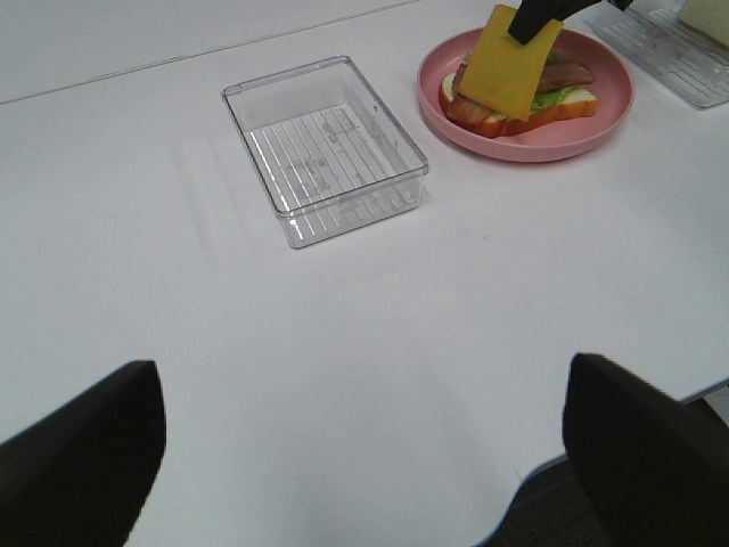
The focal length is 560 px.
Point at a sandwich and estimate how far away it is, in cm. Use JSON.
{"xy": [563, 97], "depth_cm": 54.6}
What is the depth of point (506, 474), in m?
0.35
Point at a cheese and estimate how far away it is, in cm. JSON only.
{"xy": [505, 68], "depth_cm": 51.1}
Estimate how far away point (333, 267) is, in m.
0.46
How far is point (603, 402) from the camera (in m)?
0.10
